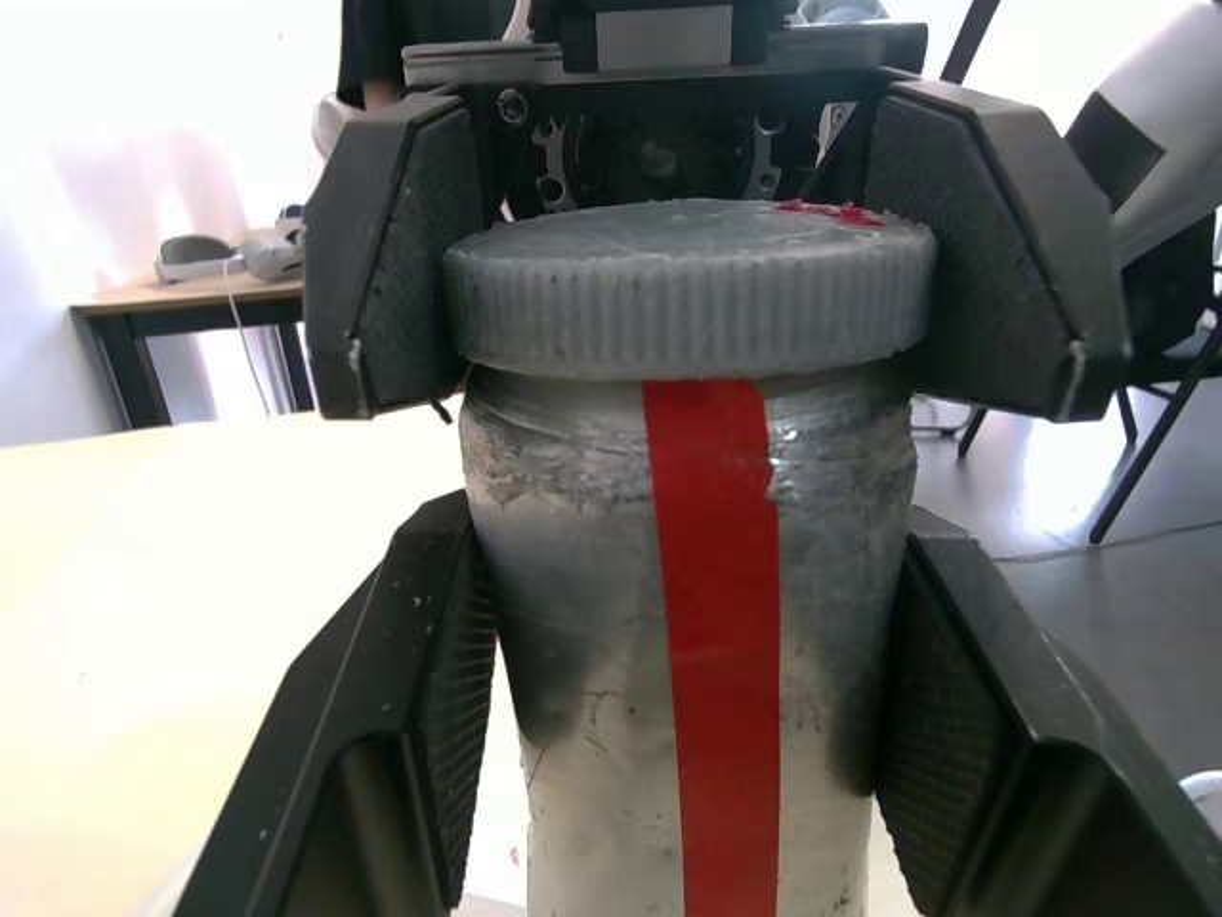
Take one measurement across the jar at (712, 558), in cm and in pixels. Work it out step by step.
True size ≈ 4.1 cm
Edge pixels: (485, 558), (900, 558)
Size in pixels = 900 − 485 = 415 px
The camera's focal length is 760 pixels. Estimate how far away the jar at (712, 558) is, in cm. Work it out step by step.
Distance from the camera = focal length × true size ÷ size in pixels = 760 × 4.1 ÷ 415 = 7.5 cm
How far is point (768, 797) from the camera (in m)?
0.075
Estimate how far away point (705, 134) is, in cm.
11.1
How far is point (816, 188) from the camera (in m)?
0.110
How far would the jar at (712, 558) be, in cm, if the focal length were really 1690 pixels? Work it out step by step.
Distance from the camera = focal length × true size ÷ size in pixels = 1690 × 4.1 ÷ 415 = 16.7 cm
